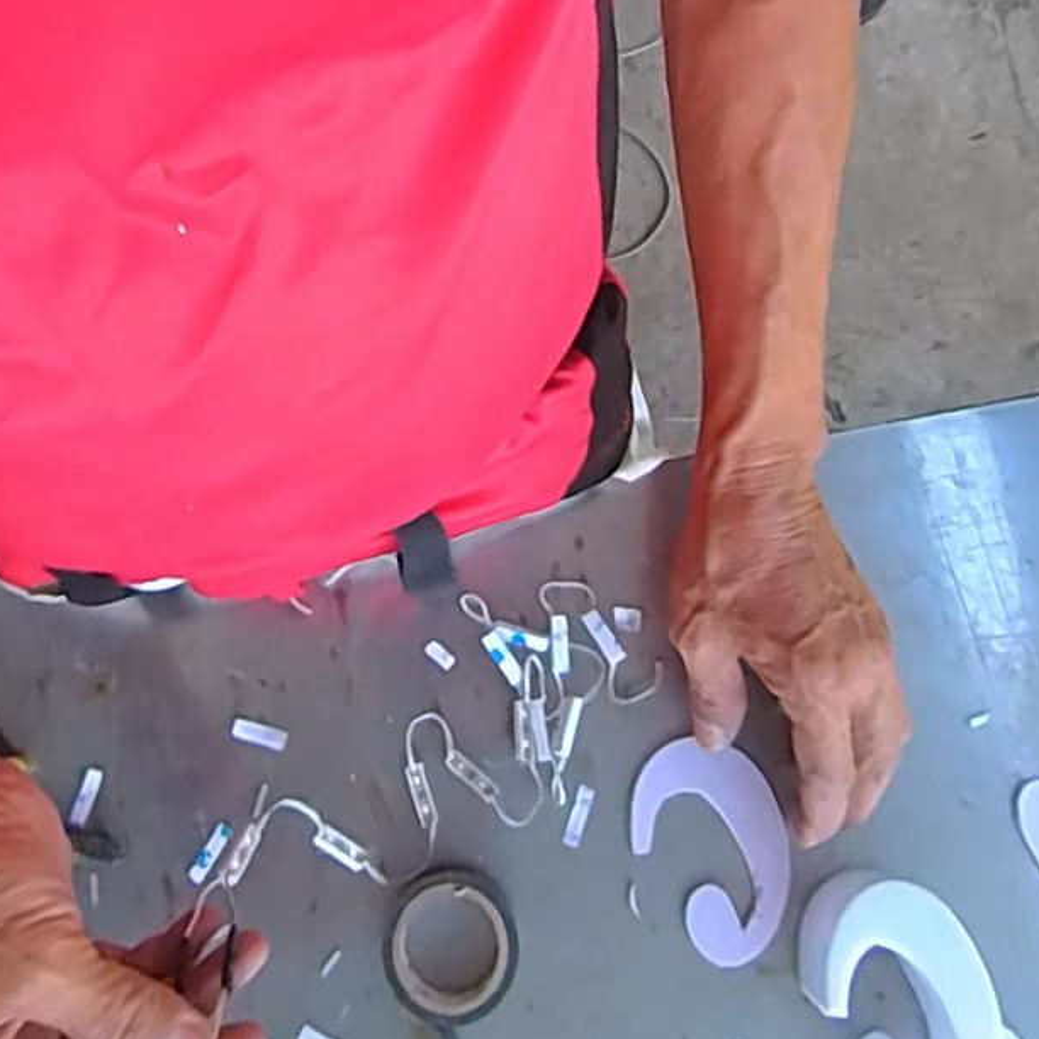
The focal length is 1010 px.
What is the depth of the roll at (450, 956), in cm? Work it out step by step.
Opposite edges: (451, 866), (450, 1027)
Physical span ≈ 6.8 cm
Span in pixels = √((451 - 450)² + (1027 - 866)²) = 161 px
Depth = focal length · physical span / span in pixels = 1010 · 6.8 / 161 = 42.7 cm
